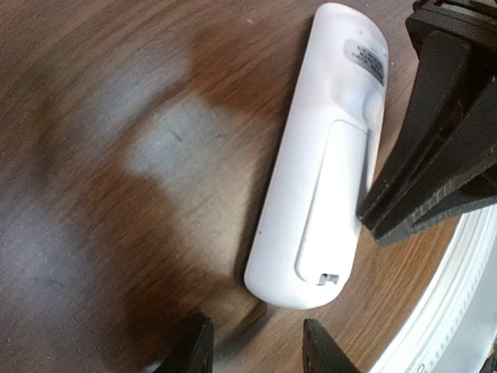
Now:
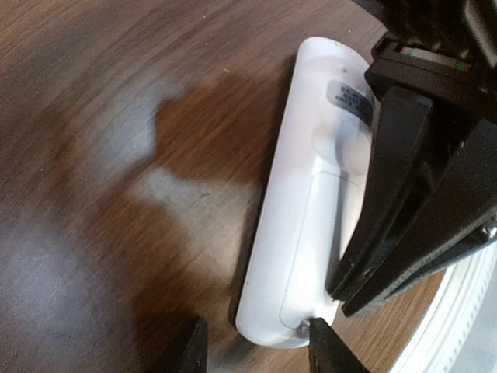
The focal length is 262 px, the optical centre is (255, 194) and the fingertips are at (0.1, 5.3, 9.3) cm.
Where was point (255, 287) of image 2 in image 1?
[268, 235]
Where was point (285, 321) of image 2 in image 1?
[302, 274]
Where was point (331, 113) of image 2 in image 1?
[348, 66]
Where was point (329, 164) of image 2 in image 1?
[346, 113]
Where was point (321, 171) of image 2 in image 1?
[339, 119]
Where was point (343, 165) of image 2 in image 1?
[359, 116]
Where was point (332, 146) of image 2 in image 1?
[349, 97]
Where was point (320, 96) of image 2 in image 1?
[338, 50]
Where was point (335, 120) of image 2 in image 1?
[351, 74]
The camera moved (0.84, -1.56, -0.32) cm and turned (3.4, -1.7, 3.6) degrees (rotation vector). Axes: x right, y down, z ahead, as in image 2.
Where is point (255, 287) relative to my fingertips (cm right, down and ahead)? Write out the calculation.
Match in image 1: (268, 235)
Lens distortion: too large to triangulate
Estimated depth ≈ 9.4 cm
Right of the camera = (x − centre x) × depth ÷ focal length = (255 − 255) × 9.4 ÷ 262 = 0.0 cm
Down from the camera = (y − centre y) × depth ÷ focal length = (287 − 194) × 9.4 ÷ 262 = 3.3 cm
Offset = (right, down, depth) − fingertips = (0.0, 3.3, 9.4) − (0.1, 5.3, 9.3) = (-0.1, -2.0, 0.1) cm
Between the fingers? maybe
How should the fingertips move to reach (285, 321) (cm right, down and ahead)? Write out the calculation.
Match in image 1: (302, 274)
Lens distortion: too large to triangulate
Estimated depth ≈ 8.8 cm
Right of the camera ≈ 1.1 cm
Down from the camera ≈ 4.7 cm
Offset = (right, down, depth) − fingertips = (1.1, 4.7, 8.8) − (0.1, 5.3, 9.3) = (1.0, -0.6, -0.5) cm
Between the fingers? yes
